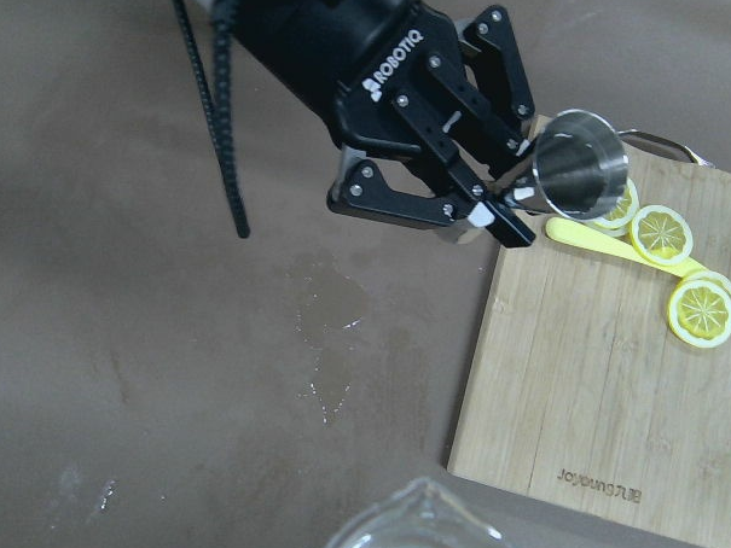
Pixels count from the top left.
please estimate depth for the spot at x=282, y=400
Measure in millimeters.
460 mm.
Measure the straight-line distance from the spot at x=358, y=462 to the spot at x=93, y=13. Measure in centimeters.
47.0 cm.
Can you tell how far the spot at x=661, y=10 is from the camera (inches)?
22.5 in.
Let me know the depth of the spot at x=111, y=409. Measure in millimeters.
446 mm.
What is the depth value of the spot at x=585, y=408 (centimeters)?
46.3 cm.
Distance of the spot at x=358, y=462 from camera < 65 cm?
Yep.
